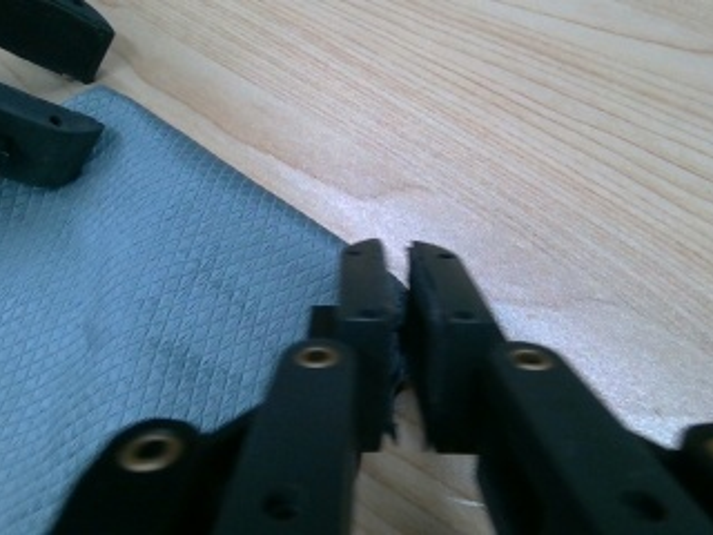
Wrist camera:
Prompt: Could you figure out which of the spot at pixel (114, 157) and the cloth seen at (108, 290) is farther away?
Options: the spot at pixel (114, 157) | the cloth seen at (108, 290)
Response: the spot at pixel (114, 157)

Prompt: Please identify which of the spot at pixel (290, 266) and the spot at pixel (172, 469) is nearest the camera.
Options: the spot at pixel (172, 469) | the spot at pixel (290, 266)
Response: the spot at pixel (172, 469)

Prompt: What's the distance between the cloth seen at (108, 290) and the spot at pixel (172, 469)?
Options: 29 mm | 130 mm | 61 mm
Response: 61 mm

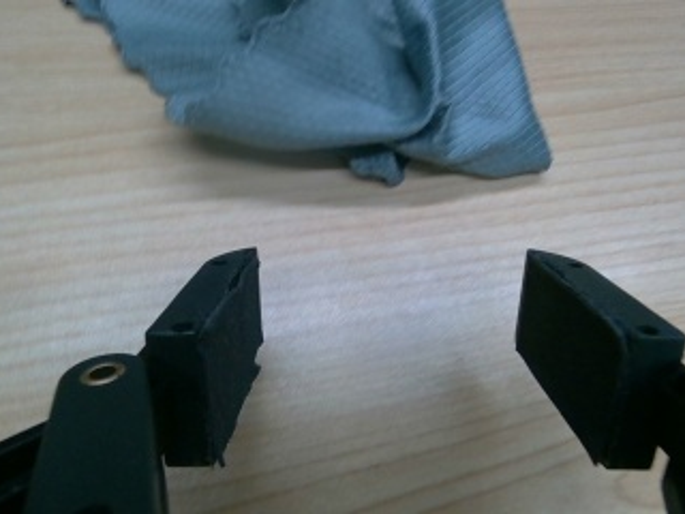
Prompt: What's the distance between the cloth seen at (341, 86) and the spot at pixel (559, 459)?
Options: 116 mm | 731 mm | 396 mm | 215 mm
Response: 116 mm

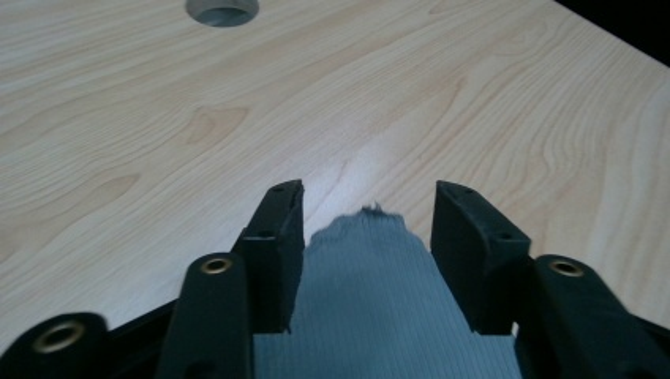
Prompt: What's the distance between the cloth seen at (372, 308) and the spot at pixel (116, 259)?
Options: 111 mm | 237 mm
Response: 111 mm

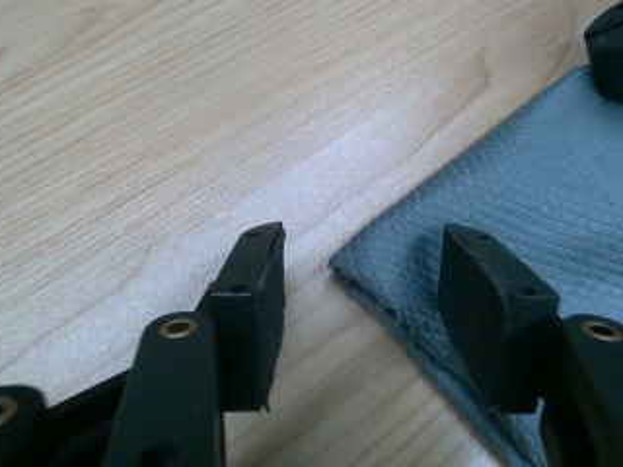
Prompt: What's the distance between the spot at pixel (59, 74) and the cloth seen at (590, 205)?
Options: 160 mm | 79 mm | 665 mm | 326 mm
Response: 160 mm

